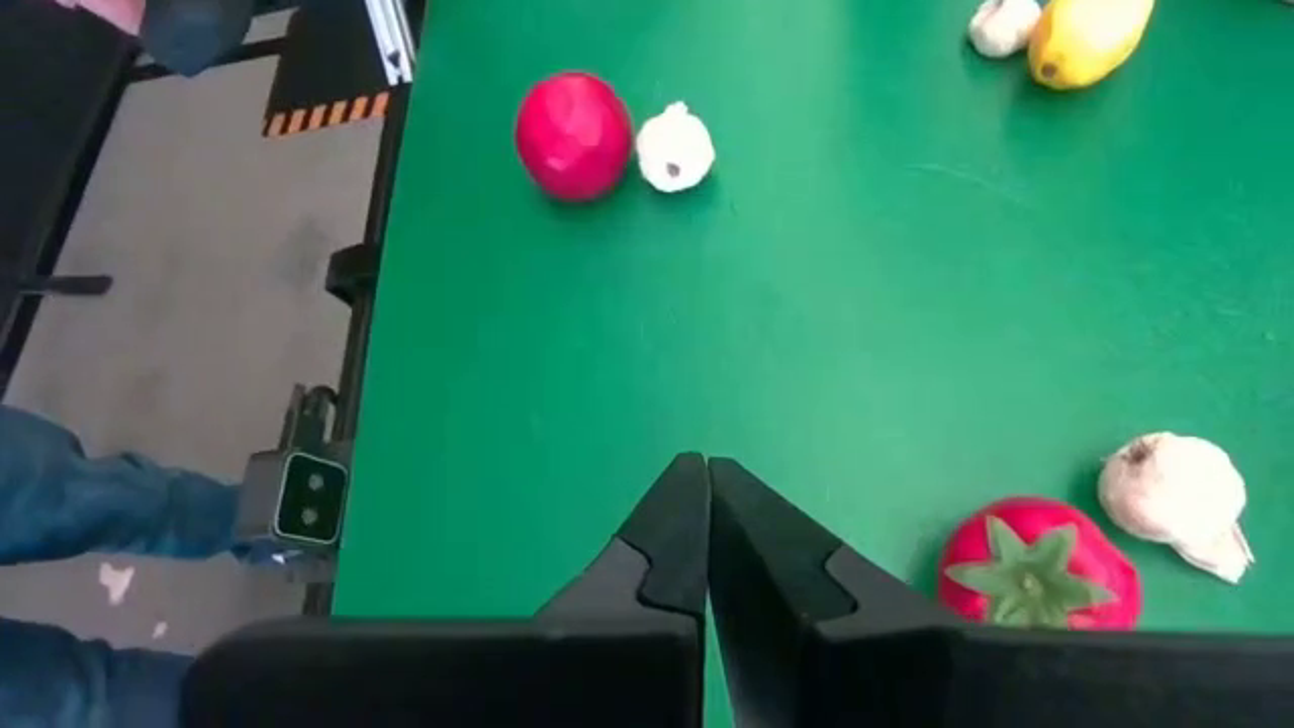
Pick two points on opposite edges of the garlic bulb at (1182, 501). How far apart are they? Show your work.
Physical size ≈ 4.2 cm
Opposite edges: (1163, 542), (1211, 444)
Size in the image = √((1211 − 1163)² + (542 − 444)²) = 109 px
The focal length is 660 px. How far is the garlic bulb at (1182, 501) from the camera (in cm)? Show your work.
Depth = focal length × physical size / size in the image = 660 × 4.2 / 109 = 25.4 cm
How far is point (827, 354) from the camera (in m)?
0.33
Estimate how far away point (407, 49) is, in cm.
48.1
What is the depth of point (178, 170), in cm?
180.5
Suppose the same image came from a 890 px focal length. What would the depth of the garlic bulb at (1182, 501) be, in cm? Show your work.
Depth = focal length × physical size / size in the image = 890 × 4.2 / 109 = 34.3 cm
